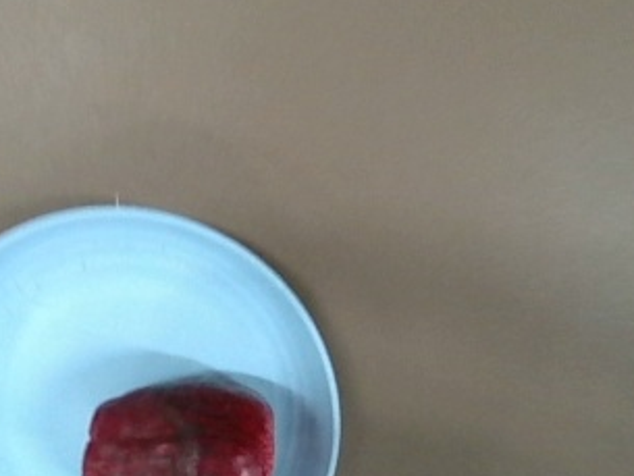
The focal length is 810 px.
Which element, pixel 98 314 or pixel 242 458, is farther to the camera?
pixel 98 314

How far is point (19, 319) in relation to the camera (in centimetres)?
35.7

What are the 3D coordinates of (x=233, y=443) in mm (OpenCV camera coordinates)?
(-33, 81, 314)

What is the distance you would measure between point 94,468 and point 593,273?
0.241m

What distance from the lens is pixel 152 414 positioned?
0.318m

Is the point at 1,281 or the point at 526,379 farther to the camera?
the point at 526,379

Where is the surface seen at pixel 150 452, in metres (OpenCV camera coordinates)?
(-0.066, 0.085, 0.311)

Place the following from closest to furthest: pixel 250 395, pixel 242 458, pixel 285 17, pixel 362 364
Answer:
pixel 242 458
pixel 250 395
pixel 285 17
pixel 362 364

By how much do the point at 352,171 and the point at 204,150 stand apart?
0.221 ft

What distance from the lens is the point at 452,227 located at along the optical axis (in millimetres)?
380

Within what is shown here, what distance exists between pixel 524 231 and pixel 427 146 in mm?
60

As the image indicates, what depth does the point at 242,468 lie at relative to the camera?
1.026ft

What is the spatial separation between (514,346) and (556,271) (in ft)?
0.129

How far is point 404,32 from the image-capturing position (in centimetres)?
36.7

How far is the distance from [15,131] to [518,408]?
268mm

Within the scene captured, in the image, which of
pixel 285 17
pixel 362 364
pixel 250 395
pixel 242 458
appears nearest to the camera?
pixel 242 458

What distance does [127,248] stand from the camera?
0.355m

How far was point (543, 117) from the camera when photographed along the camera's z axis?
37.9cm

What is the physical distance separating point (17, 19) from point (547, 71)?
0.778ft

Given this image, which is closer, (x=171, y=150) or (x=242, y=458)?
(x=242, y=458)

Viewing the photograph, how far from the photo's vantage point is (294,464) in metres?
0.370

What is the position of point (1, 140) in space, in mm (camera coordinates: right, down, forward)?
(-144, -45, 353)

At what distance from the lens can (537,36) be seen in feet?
1.228
